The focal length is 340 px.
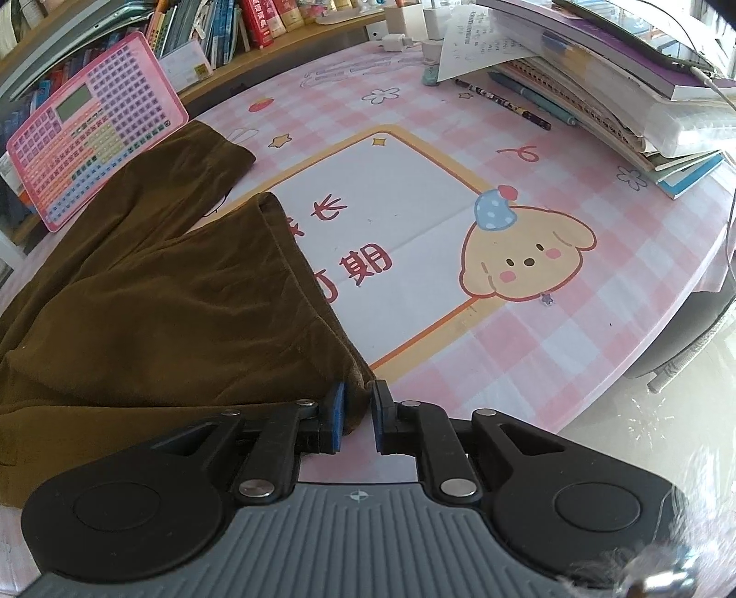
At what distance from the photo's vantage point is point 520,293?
179mm

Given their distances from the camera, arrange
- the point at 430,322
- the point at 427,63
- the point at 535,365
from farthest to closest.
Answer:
1. the point at 427,63
2. the point at 430,322
3. the point at 535,365

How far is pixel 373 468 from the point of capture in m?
0.150

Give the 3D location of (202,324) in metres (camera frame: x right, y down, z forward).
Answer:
(-0.092, 0.010, 0.188)

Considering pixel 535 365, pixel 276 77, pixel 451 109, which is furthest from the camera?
pixel 276 77

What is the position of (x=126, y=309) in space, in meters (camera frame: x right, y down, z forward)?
(-0.159, 0.001, 0.198)

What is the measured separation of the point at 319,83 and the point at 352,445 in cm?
44.4

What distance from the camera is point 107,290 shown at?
209 millimetres

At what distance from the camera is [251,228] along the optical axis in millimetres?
221

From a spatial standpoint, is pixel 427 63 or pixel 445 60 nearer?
pixel 445 60

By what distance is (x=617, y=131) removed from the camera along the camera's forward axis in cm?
19.5

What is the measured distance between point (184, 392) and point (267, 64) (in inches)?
24.01

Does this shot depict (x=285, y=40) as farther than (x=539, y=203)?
Yes

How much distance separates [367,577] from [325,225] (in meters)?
0.226

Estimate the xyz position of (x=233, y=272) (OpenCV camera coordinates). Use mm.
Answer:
(-77, -22, 202)

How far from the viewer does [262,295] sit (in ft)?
0.618

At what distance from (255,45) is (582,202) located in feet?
1.985

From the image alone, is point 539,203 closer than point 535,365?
No

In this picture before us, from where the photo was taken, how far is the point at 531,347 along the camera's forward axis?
0.163 meters

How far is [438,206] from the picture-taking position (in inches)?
8.89

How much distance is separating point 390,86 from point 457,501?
41.8 cm

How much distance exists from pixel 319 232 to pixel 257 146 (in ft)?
0.567

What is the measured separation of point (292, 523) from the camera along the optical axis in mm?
48
